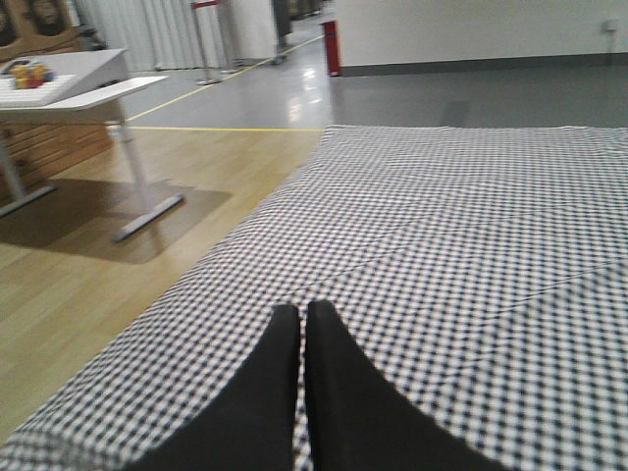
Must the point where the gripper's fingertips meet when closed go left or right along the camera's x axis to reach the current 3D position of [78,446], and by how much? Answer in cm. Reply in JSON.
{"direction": "left", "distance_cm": 32.2}

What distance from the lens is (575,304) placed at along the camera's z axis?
792mm

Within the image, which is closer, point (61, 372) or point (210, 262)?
point (210, 262)

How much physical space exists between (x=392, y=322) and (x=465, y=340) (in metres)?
0.11

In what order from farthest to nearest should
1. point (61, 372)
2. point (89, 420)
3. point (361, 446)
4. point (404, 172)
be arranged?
1. point (61, 372)
2. point (404, 172)
3. point (89, 420)
4. point (361, 446)

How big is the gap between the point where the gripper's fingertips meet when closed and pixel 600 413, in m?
0.65

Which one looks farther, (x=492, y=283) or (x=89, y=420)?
(x=492, y=283)

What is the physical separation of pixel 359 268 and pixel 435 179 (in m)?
0.50

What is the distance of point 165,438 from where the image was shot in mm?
666

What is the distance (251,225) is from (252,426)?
1152 mm

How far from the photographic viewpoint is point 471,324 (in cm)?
77.7

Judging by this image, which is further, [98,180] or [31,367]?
[98,180]

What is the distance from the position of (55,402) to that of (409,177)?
0.97 m

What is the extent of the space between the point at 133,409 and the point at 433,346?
0.45m

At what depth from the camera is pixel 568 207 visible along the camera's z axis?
42.39 inches

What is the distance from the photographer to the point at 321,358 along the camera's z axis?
90 millimetres

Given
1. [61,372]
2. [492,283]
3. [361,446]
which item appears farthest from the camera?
[61,372]

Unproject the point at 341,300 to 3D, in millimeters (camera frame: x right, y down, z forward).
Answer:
(69, 150, 851)

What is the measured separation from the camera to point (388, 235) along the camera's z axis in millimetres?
1071

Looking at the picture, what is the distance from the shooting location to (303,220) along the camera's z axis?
46.93 inches

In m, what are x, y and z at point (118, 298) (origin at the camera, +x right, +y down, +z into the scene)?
(-0.723, 0.328, 1.918)

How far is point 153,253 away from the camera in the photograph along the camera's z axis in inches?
87.17

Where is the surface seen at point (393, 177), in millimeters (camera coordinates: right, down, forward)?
(254, -106, 1352)

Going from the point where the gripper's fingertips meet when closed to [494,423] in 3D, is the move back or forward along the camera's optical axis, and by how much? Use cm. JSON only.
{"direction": "forward", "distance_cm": 49.1}

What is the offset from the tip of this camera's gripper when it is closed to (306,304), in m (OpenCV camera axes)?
(0.007, 0.128, 0.738)

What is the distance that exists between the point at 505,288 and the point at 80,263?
1926 millimetres

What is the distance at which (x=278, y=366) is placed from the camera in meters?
0.09
